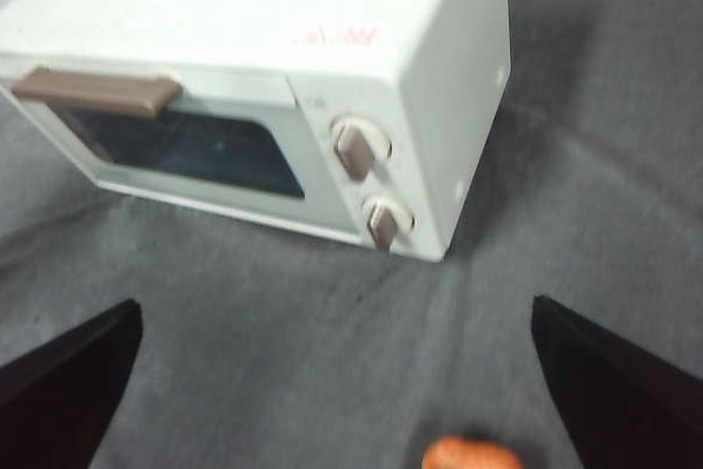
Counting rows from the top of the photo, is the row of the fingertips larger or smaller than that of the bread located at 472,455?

The row number is smaller for the fingertips.

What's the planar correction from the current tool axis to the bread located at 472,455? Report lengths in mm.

The gripper should go 74 millimeters to the right and 170 millimeters down.

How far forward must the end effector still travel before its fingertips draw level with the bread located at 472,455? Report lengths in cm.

11.4 centimeters from the fingertips.

